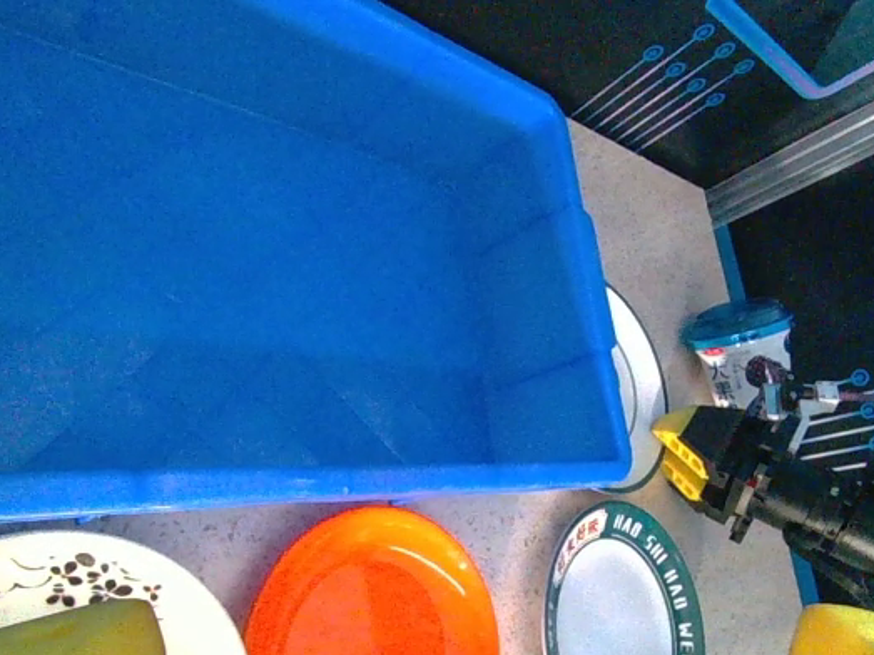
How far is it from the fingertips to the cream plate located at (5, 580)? Distance is 0.223 m.
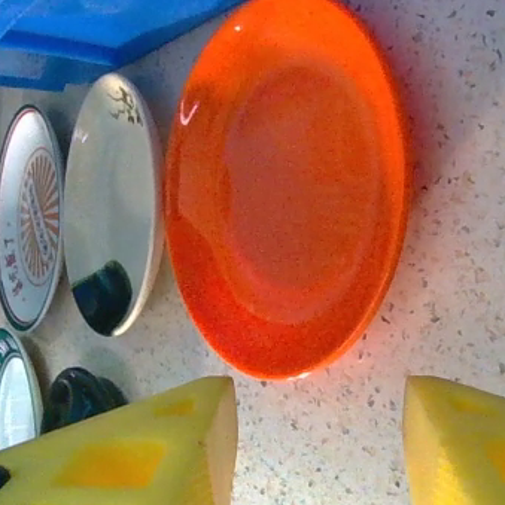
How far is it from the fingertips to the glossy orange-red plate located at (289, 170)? Distance is 0.153 m.
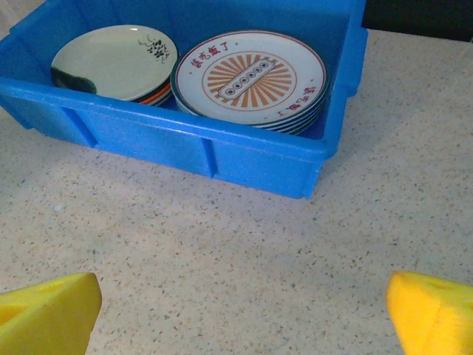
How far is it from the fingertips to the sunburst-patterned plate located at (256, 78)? Distance is 0.295 m.
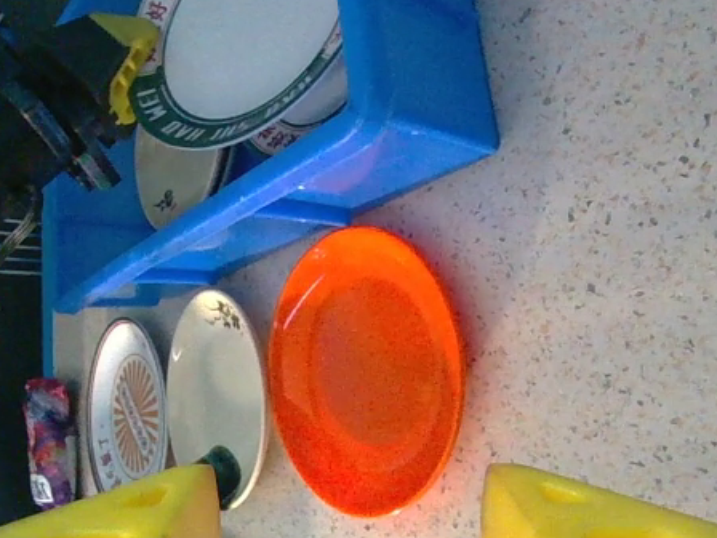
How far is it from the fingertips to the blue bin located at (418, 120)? Distance is 0.173 m.
